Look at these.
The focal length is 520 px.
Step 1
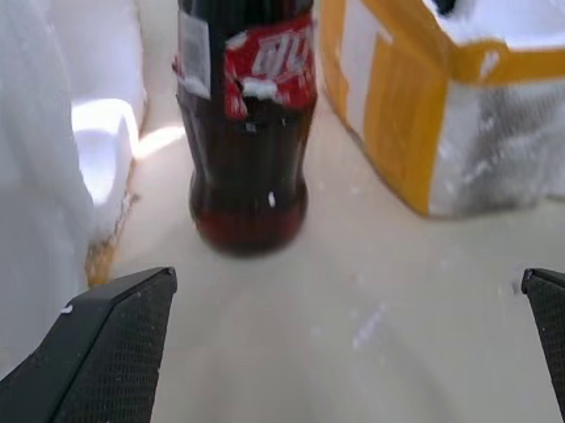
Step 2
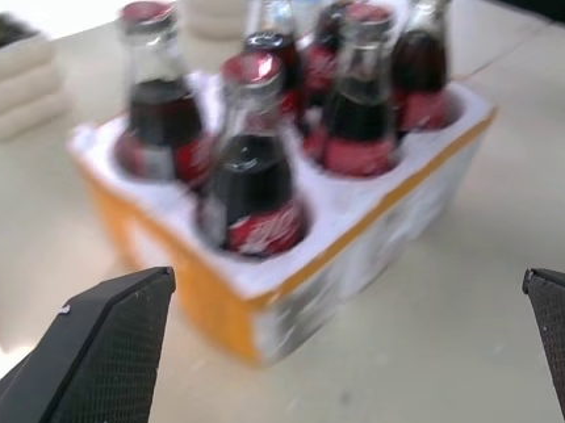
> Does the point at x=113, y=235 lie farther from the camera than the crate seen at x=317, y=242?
Yep.
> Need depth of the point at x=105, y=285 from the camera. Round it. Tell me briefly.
It's 9 centimeters away.
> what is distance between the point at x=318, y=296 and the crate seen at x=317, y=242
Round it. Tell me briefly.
Close to 4 centimeters.
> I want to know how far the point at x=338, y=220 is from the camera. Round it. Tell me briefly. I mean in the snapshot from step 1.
Roughly 26 centimeters from the viewpoint.
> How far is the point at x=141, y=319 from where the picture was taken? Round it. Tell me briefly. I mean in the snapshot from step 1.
The point at x=141, y=319 sits about 8 centimeters away.
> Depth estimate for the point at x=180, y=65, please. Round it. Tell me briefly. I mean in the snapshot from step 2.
It's 30 centimeters away.
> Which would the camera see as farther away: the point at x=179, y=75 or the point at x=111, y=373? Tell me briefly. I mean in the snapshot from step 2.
the point at x=179, y=75
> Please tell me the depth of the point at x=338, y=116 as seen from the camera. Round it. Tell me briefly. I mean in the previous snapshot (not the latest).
Roughly 33 centimeters.
